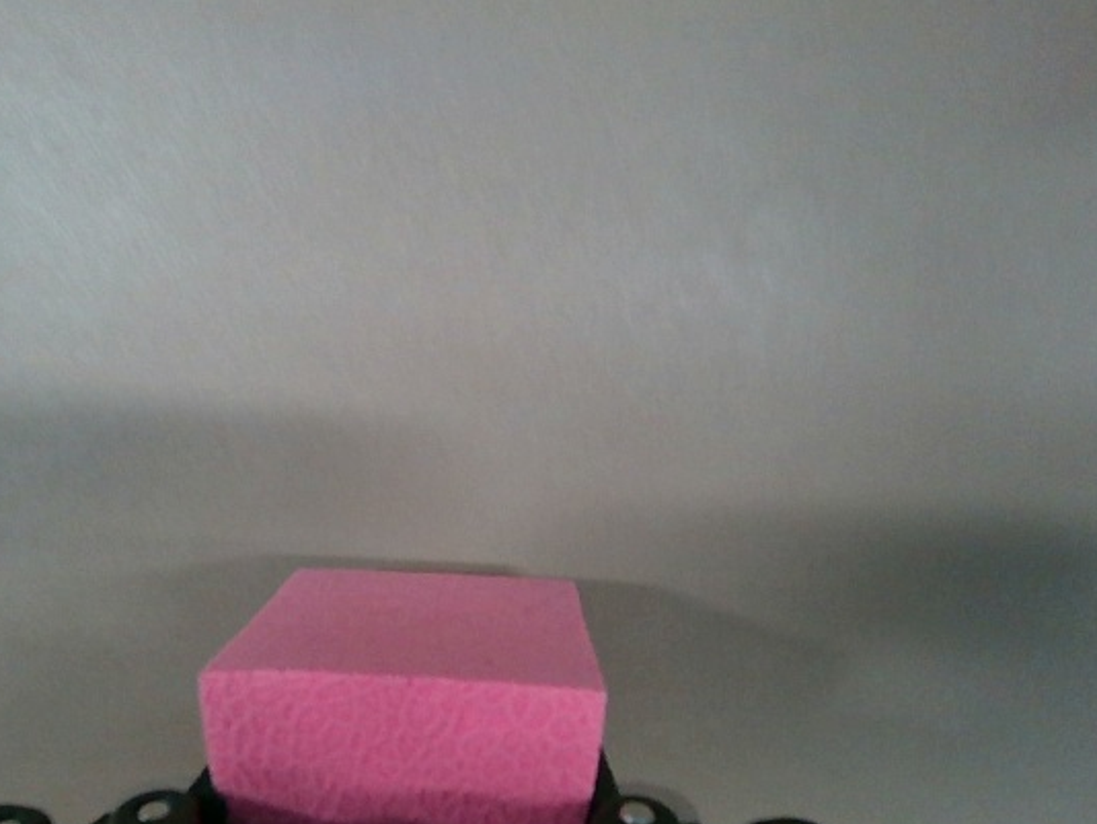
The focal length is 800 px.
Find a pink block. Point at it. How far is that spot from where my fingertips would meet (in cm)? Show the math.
Where the fingertips would meet: pixel (420, 766), depth ≈ 16.4 cm
Pink block: pixel (403, 722), depth ≈ 11.4 cm
Forward = object depth - fingertip depth = 11.4 - 16.4 = -5.0 cm
Right of the fingertips ≈ 0.1 cm
Down from the fingertips ≈ -2.5 cm
Distance = √(forward² + right² + down²) = √((-5.0)² + 0.1² + (-2.5)²) = 5.6 cm
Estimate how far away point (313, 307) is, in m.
0.19
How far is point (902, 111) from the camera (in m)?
0.18
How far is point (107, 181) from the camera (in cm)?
18.7
